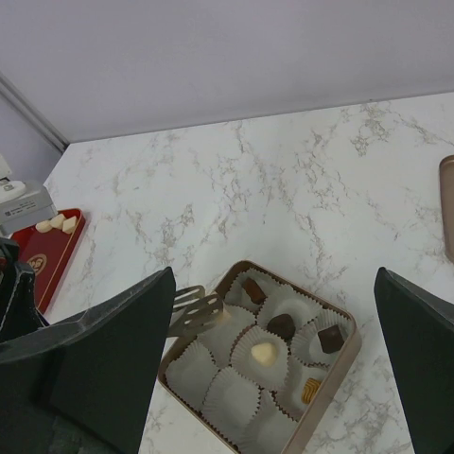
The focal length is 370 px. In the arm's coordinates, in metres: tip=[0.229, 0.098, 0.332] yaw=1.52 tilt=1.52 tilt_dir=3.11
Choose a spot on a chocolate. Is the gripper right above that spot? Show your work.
Chocolate: at (282, 325)
Where the gripper would land: (365, 419)
Gap right in the image ≈ -0.085 m
Gap up in the image ≈ 0.107 m
Image right, in the arm's axes = (cos(yaw), sin(yaw)) = (cos(1.52), sin(1.52)) = (0.051, 0.999)
Image up, in the arm's axes = (-sin(yaw), cos(yaw)) = (-0.999, 0.051)
Move = gap right * image right + gap up * image up = -0.085 * (0.051, 0.999) + 0.107 * (-0.999, 0.051) = (-0.111, -0.079) m
Target = tip + move = (0.229, 0.098) + (-0.111, -0.079) = (0.118, 0.019) m
Length of the move = sqrt((-0.111)^2 + (-0.079)^2) = 0.136 m
Lined up (within 0.02 m)? 0.136 >= 0.02, so no
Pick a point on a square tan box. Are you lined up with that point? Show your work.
Square tan box: at (351, 347)
Where the gripper would land: (365, 419)
Gap right in the image ≈ -0.001 m
Gap up in the image ≈ 0.066 m
Image right, in the arm's axes = (cos(yaw), sin(yaw)) = (cos(1.52), sin(1.52)) = (0.051, 0.999)
Image up, in the arm's axes = (-sin(yaw), cos(yaw)) = (-0.999, 0.051)
Move = gap right * image right + gap up * image up = -0.001 * (0.051, 0.999) + 0.066 * (-0.999, 0.051) = (-0.066, 0.002) m
Target = tip + move = (0.229, 0.098) + (-0.066, 0.002) = (0.163, 0.100) m
Length of the move = sqrt((-0.066)^2 + 0.002^2) = 0.066 m
Lined up (within 0.02 m)? 0.066 >= 0.02, so no
